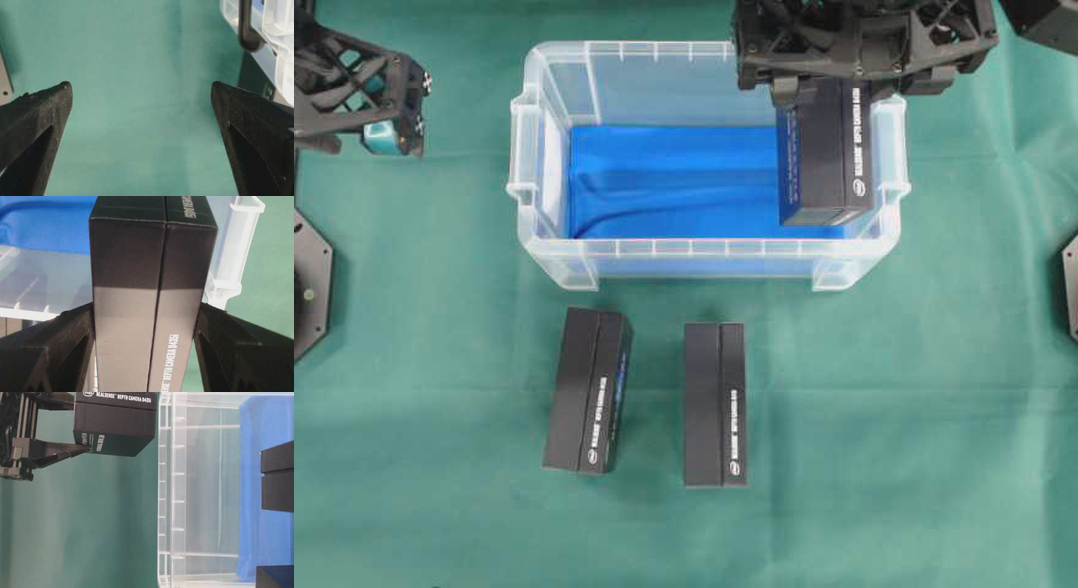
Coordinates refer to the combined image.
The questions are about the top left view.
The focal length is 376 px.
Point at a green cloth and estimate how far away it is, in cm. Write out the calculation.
Location: (131, 55)
Edge pixels: (9, 70), (239, 70)
Apparent size = 239 − 9 = 230 px
True size ≈ 25.3 cm
Depth = focal length × true size ÷ apparent size = 376 × 25.3 ÷ 230 = 41.4 cm
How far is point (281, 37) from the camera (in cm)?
22.7
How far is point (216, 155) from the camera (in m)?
0.488
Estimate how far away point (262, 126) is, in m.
0.115
